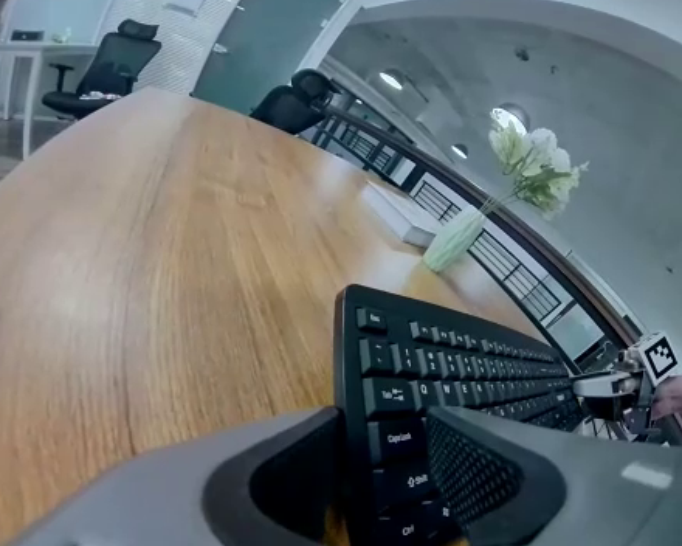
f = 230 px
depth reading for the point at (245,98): 215.3 centimeters
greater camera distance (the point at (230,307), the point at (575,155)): the point at (575,155)
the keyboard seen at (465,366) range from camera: 11.9 centimeters
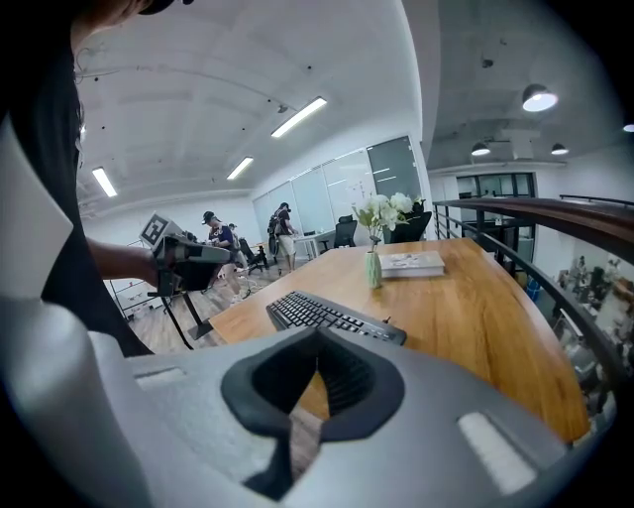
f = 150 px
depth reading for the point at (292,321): 37.4 centimeters
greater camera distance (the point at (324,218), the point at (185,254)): the point at (324,218)
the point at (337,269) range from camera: 76.1 centimeters
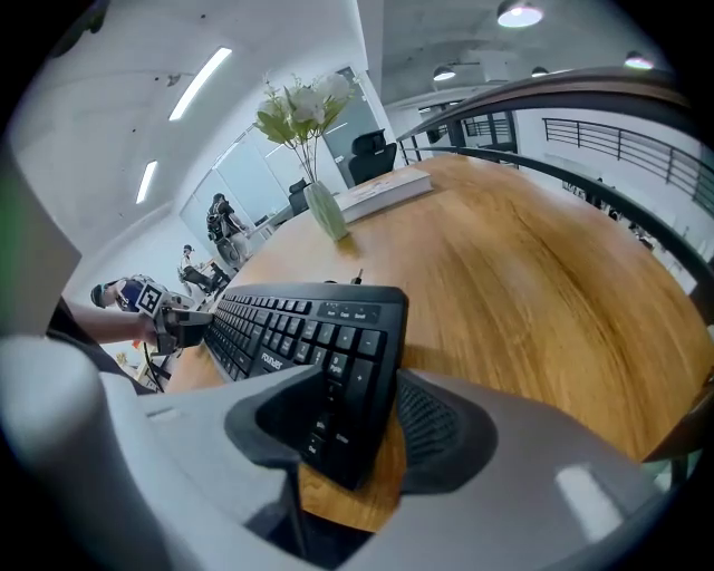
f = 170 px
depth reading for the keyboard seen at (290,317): 13.1 centimeters
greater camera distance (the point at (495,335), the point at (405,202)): the point at (405,202)
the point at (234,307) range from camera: 18.8 centimeters
